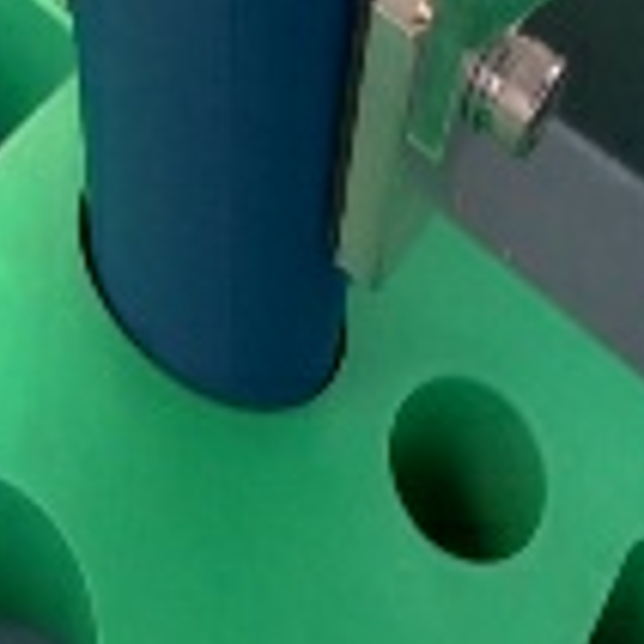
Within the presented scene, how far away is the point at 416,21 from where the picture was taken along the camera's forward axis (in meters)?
0.113

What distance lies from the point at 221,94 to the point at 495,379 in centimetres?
7.7

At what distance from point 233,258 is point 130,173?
0.018 m

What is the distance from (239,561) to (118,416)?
29 millimetres

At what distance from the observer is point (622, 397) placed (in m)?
0.184

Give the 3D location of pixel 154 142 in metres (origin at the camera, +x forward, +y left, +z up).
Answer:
(0.133, 0.024, 0.019)

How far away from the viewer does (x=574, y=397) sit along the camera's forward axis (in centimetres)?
18.1

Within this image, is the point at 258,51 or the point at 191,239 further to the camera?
the point at 191,239

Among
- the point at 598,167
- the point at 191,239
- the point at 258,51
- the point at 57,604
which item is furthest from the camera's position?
the point at 598,167

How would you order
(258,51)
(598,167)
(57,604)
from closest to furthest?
(258,51) → (57,604) → (598,167)

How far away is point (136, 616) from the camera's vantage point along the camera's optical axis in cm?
15.1

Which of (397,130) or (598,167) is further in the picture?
(598,167)

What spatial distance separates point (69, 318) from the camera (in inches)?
6.78

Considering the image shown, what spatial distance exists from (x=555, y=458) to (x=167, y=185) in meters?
0.080

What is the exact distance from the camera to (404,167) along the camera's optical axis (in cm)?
12.8

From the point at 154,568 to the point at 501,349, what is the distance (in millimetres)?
71

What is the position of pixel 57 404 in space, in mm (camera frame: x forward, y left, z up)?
(165, 47, -11)

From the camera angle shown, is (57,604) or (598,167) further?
(598,167)

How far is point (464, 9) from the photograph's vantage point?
0.382 feet

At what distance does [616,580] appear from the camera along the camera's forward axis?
0.556 feet

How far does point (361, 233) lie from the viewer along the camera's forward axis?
0.137m

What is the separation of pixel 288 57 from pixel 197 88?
0.042ft

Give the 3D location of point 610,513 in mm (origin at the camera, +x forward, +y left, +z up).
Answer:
(172, -49, -25)
